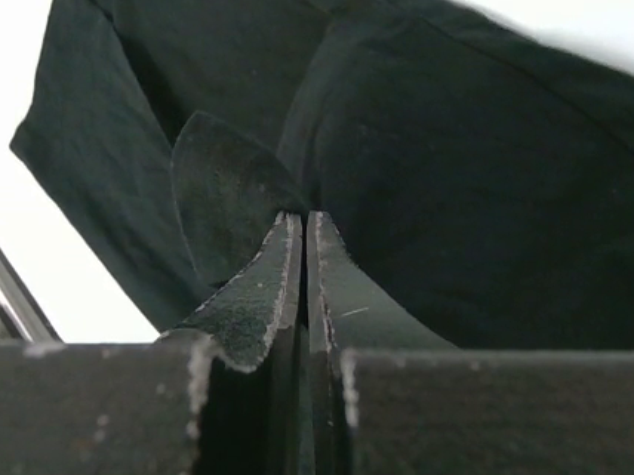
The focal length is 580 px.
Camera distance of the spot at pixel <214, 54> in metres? ~0.393m
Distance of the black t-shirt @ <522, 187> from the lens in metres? ~0.261m
